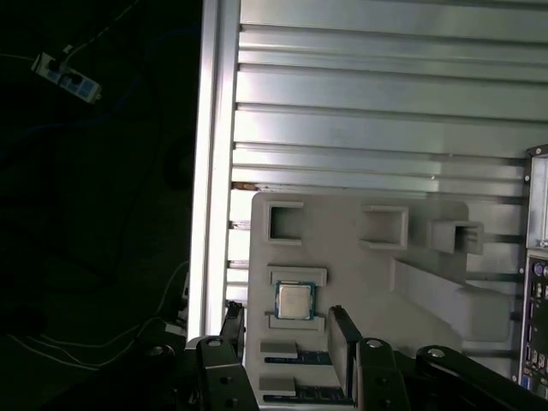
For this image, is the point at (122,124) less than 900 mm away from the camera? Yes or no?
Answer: No
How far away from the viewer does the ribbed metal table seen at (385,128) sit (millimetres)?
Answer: 343 mm
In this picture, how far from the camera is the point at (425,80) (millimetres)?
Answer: 342 mm
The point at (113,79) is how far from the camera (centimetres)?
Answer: 117.8 cm
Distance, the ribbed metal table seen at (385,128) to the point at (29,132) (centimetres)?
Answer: 128.6 cm
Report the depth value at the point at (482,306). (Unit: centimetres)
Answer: 19.8 cm
